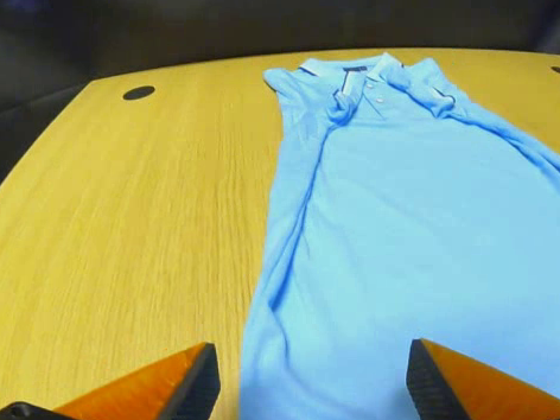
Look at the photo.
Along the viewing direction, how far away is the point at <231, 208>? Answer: 0.311 m
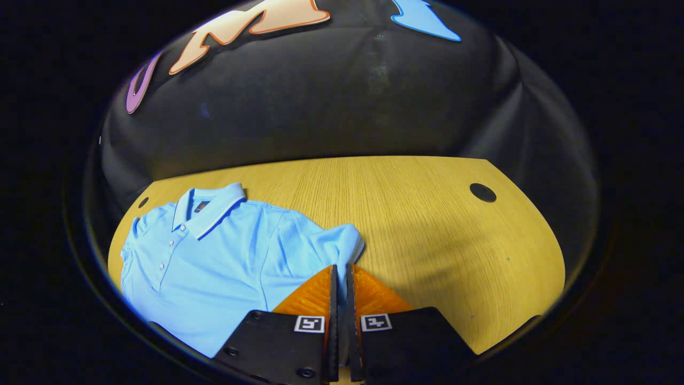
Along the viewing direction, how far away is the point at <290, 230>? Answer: 0.179 m
